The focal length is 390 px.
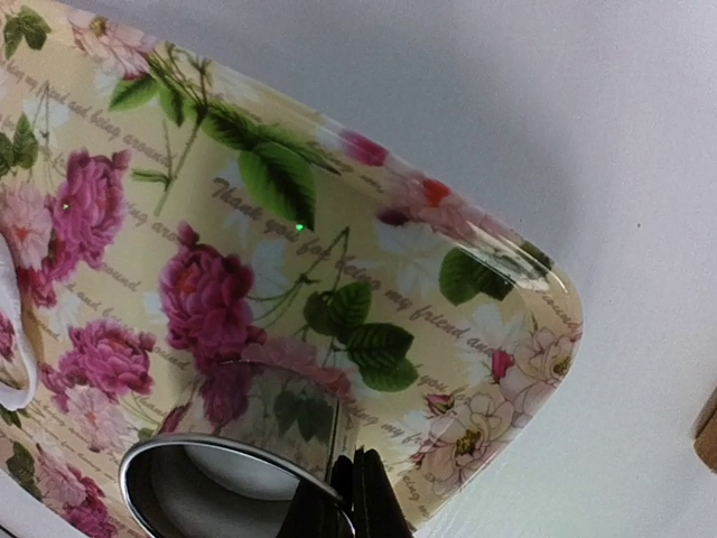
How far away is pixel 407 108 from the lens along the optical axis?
8.7 centimetres

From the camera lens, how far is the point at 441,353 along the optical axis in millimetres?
102

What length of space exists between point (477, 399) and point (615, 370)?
0.05 metres

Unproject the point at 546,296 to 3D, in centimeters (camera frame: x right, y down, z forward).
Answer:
(4.8, 0.7, 8.7)

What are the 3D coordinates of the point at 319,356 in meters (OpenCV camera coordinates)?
(-0.009, 0.024, 0.104)

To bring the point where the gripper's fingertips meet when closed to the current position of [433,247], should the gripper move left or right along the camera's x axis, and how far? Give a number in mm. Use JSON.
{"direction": "right", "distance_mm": 18}

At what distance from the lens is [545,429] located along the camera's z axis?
111mm

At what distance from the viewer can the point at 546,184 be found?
90 mm

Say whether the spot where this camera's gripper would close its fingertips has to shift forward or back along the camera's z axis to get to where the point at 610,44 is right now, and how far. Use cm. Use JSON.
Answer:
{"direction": "back", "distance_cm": 1.7}

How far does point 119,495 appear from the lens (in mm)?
132

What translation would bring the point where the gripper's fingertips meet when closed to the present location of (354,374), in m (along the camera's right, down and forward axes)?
(-0.001, -0.022, 0.011)

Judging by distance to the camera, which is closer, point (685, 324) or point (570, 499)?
point (685, 324)

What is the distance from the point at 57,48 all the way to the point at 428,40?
112 mm

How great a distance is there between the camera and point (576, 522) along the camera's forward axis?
12.5cm

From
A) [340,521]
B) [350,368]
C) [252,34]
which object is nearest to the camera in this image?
[340,521]

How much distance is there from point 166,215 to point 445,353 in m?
0.09

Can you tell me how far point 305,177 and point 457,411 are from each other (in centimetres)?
7.9

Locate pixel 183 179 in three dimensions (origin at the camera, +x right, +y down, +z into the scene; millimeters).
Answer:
(-44, -23, 93)

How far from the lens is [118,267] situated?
0.327 ft

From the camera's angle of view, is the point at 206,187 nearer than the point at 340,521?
No

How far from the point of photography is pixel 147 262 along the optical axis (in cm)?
9.9

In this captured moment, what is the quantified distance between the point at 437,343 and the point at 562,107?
72 mm

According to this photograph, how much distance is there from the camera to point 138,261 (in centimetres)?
9.9

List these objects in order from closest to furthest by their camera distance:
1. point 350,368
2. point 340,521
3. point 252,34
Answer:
point 340,521
point 252,34
point 350,368

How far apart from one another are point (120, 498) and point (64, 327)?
0.09 m

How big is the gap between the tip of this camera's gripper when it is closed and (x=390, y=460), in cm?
2.5

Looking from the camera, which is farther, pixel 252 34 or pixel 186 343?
pixel 186 343
